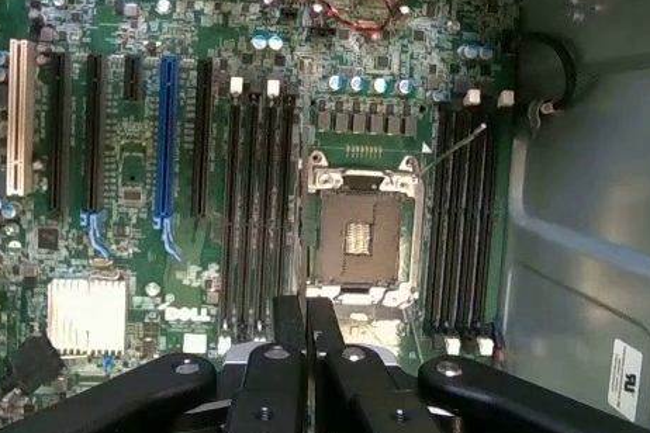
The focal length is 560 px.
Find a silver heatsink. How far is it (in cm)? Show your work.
Location: (87, 315)
Edge pixels: (48, 315), (127, 315)
Span in the image = 127 - 48 = 79 px
Real span: about 4.5 cm
Depth = focal length * real span / span in the image = 560 * 4.5 / 79 = 31.9 cm
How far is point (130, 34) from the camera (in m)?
0.319
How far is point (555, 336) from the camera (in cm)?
28.5
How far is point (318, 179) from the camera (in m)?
0.326
